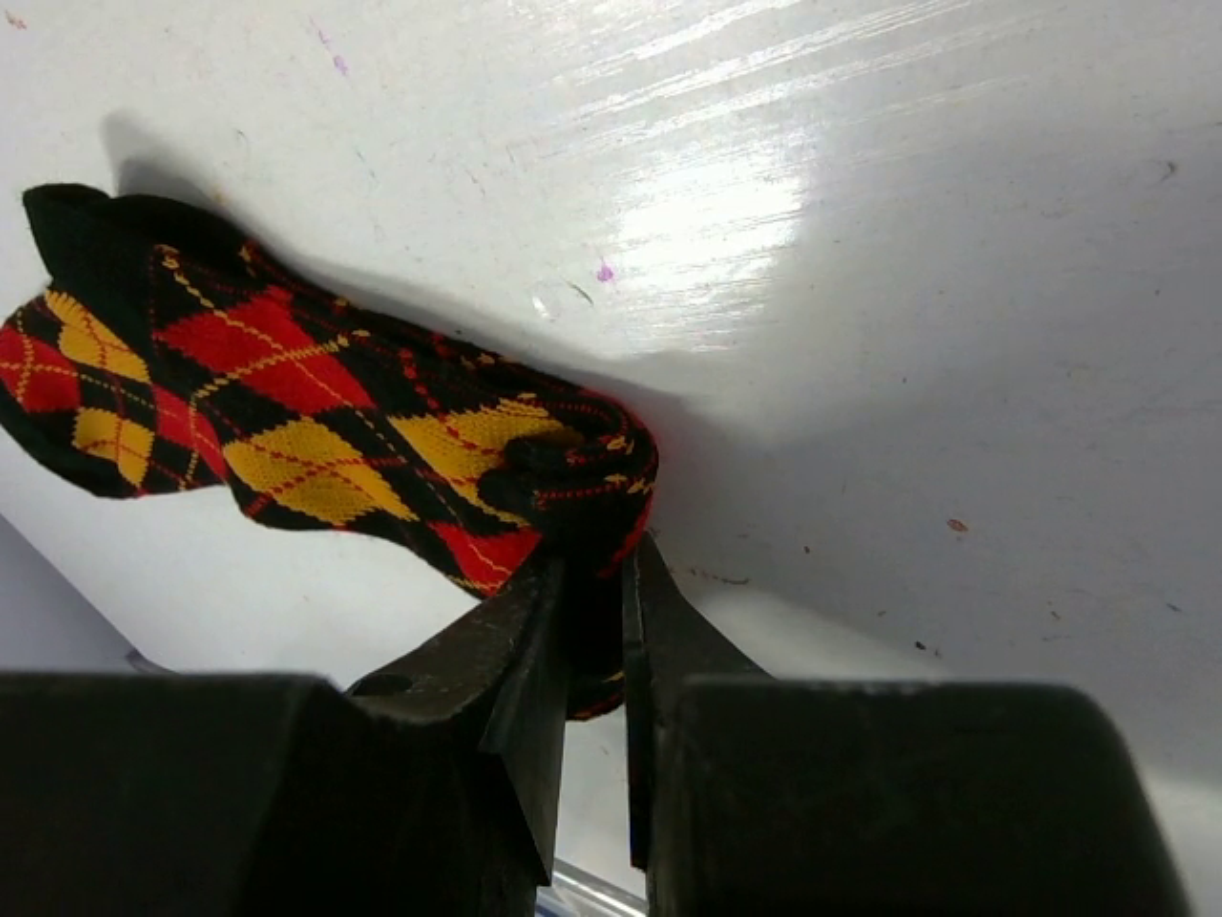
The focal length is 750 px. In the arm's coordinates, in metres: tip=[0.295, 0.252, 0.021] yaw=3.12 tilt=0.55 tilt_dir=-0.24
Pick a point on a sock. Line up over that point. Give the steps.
Sock: pixel (176, 362)
Spot straight below the gripper: (599, 547)
Gap right in the image ≈ -0.107 m
Gap up in the image ≈ 0.014 m
Image right, in the arm's axes = (cos(yaw), sin(yaw)) = (cos(3.12), sin(3.12)) = (-1.000, 0.022)
Image up, in the arm's axes = (-sin(yaw), cos(yaw)) = (-0.022, -1.000)
Move = gap right × image right + gap up × image up = -0.107 × (-1.000, 0.022) + 0.014 × (-0.022, -1.000) = (0.107, -0.016) m
Goal = tip + move = (0.295, 0.252) + (0.107, -0.016) = (0.402, 0.236) m
Distance to move = √(0.107² + (-0.016)²) = 0.108 m
Lined up before the move (within 0.02 m)? 0.108 ≥ 0.02, so no
